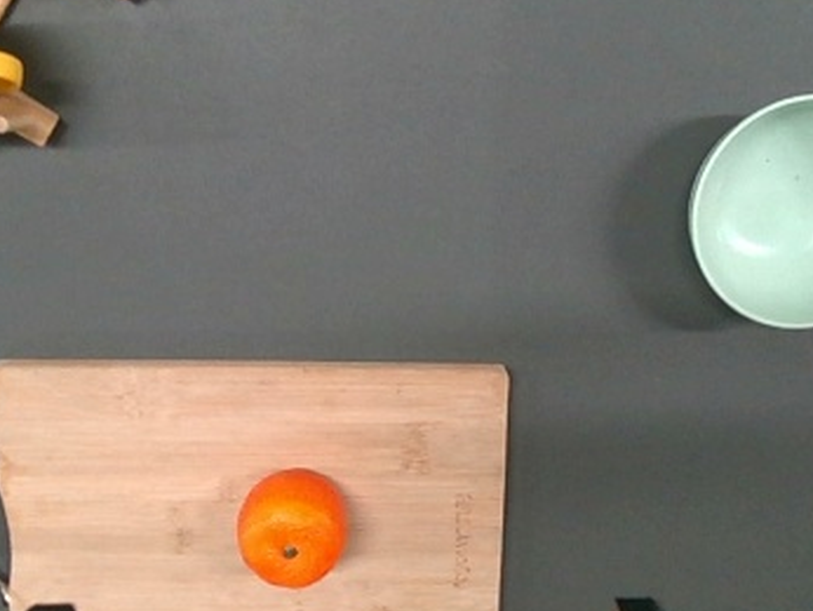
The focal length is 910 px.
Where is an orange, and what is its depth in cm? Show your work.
Location: (292, 518)
Opposite edges: (292, 468), (292, 586)
Apparent size = 586 - 468 = 118 px
Actual size: about 7.2 cm
Depth = focal length * actual size / apparent size = 910 * 7.2 / 118 = 55.5 cm
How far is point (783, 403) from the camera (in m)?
0.60
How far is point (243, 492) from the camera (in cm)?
59.4
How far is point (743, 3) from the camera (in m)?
0.54
